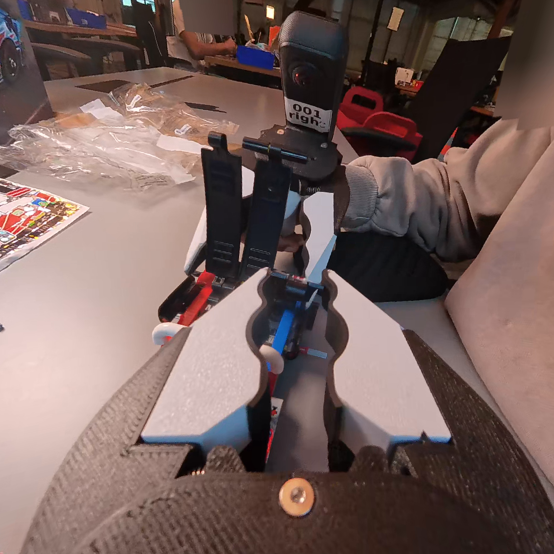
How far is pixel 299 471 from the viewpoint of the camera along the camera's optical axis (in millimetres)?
165

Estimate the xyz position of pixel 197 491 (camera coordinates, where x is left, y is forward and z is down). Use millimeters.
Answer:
(14, 49, 38)

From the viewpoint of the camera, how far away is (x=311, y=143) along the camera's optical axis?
10.31 inches

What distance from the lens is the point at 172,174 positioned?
46.4 cm

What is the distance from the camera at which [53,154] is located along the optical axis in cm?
44.2

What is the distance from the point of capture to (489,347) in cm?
22.5

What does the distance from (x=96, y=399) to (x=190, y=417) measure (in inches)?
6.50

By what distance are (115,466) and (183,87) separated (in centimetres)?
124.7

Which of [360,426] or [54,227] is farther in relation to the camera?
[54,227]

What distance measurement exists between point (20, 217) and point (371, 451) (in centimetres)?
41.7

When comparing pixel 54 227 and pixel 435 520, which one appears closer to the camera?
pixel 435 520

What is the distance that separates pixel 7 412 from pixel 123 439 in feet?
0.591

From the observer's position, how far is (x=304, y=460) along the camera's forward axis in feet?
0.558

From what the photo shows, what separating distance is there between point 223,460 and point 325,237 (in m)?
0.185

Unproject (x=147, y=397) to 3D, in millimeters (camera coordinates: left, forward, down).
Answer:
(32, 72, 30)

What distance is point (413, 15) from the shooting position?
5112mm

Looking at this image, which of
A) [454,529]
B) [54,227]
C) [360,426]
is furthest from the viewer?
[54,227]

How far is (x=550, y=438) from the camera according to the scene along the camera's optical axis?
16.7 cm

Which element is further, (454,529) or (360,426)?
(360,426)

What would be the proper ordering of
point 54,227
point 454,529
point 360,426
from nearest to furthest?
point 454,529, point 360,426, point 54,227

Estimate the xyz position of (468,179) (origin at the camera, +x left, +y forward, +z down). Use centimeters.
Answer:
(-23.2, 33.9, -11.5)

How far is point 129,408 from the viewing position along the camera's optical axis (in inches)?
2.74

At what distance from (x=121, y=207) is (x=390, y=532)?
0.443 m
